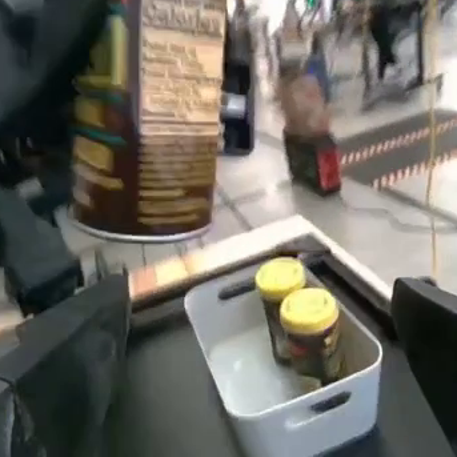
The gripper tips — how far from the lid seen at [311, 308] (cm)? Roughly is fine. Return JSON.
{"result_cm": 28}
